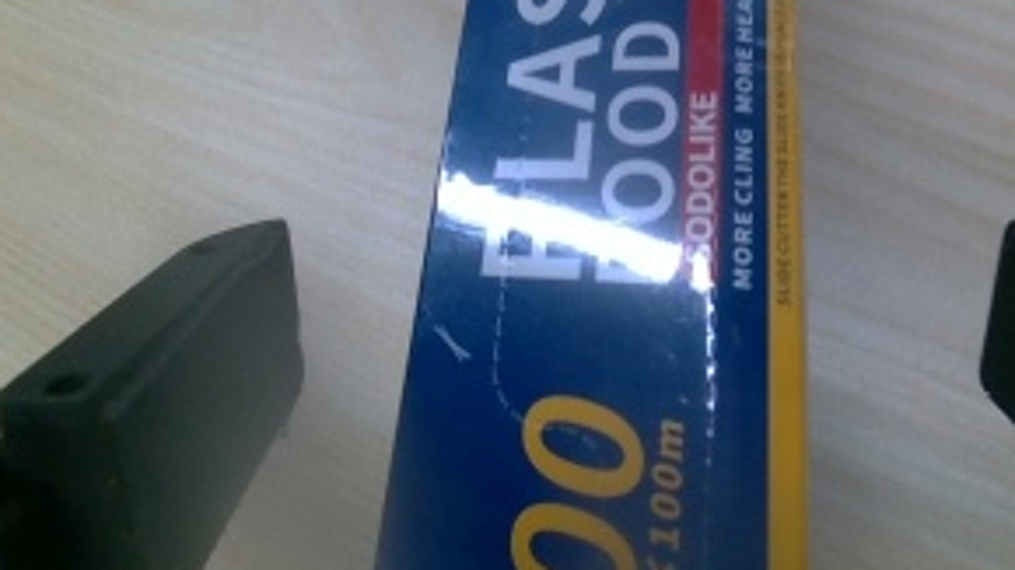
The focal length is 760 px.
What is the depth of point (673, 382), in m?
0.093
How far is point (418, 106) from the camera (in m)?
0.173
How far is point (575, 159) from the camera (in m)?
0.106
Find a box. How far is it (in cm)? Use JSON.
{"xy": [600, 470], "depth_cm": 9.0}
